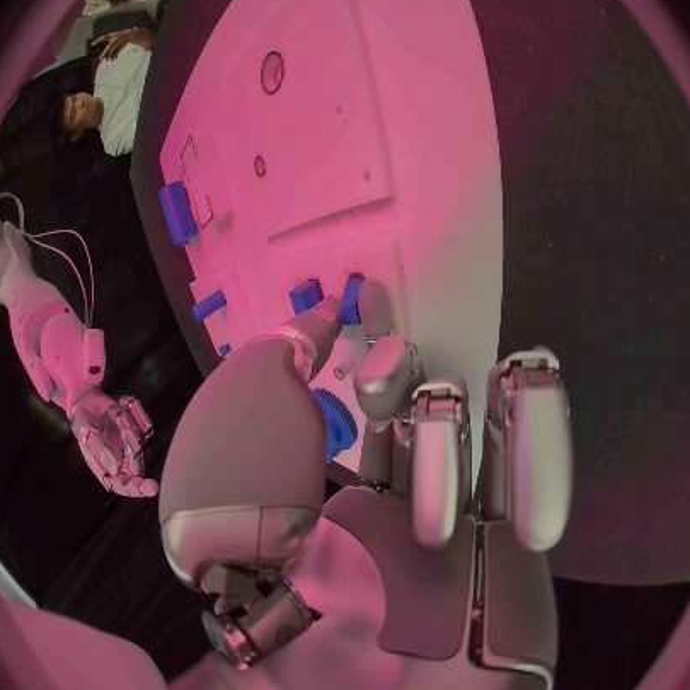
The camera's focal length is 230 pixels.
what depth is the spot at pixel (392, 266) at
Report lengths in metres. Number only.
0.120

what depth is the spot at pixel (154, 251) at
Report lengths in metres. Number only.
0.439

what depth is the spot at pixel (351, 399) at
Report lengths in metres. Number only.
0.202

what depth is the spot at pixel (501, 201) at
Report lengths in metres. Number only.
0.081

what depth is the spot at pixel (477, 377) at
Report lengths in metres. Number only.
0.124

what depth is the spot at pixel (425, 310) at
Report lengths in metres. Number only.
0.127

